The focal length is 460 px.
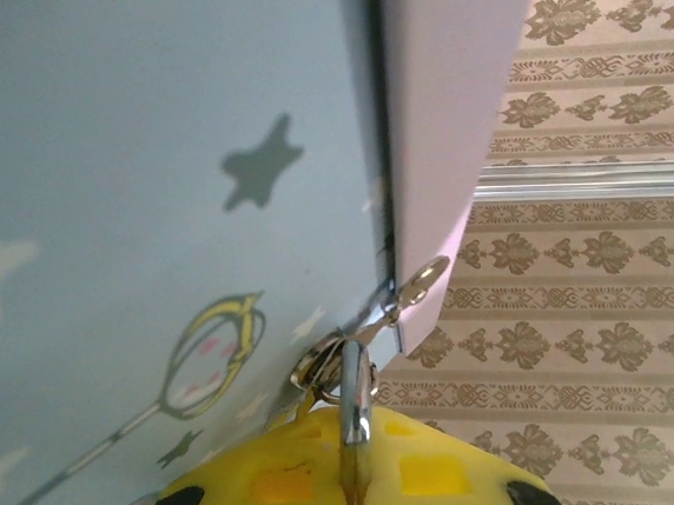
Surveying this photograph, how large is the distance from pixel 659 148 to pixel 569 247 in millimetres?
186

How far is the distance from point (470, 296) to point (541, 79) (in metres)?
0.31

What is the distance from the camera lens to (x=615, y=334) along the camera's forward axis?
62.8 centimetres

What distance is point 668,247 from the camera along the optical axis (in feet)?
2.18

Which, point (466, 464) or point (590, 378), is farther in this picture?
point (590, 378)

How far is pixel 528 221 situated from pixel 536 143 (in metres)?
0.12

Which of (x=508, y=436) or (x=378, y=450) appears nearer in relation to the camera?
(x=378, y=450)

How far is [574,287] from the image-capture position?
0.66 meters

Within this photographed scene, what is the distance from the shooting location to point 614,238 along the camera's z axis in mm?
682

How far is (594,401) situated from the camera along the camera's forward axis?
59.8 centimetres

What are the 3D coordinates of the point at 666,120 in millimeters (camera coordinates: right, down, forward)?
(441, -177, 603)

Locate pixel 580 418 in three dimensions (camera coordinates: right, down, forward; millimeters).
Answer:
(323, 221, 592)

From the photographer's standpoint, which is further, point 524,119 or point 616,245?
point 616,245

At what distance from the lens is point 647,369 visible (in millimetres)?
604

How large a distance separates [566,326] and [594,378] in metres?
0.08

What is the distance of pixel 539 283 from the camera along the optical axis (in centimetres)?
67.3

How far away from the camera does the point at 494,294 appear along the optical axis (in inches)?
26.61

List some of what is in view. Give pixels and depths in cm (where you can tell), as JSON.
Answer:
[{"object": "blue tin", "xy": [143, 158]}, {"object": "padlock", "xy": [354, 399], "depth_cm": 7.2}]
